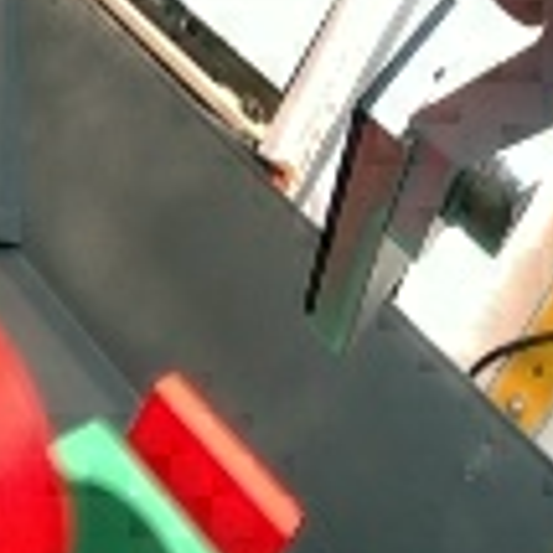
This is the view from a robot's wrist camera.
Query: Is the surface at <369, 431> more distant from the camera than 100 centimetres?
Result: no
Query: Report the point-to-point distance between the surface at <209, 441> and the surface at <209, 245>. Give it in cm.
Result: Looks like 29.2 centimetres.
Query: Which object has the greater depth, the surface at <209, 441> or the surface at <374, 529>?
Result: The surface at <374, 529> is the farther one.
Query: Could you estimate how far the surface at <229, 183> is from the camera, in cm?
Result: 58.3 centimetres, roughly.
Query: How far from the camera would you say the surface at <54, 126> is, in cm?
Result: Close to 60.8 centimetres.
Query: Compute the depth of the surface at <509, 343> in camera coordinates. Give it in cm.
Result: Estimated at 59.5 centimetres.
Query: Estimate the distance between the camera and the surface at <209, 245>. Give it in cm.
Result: About 58.1 centimetres.
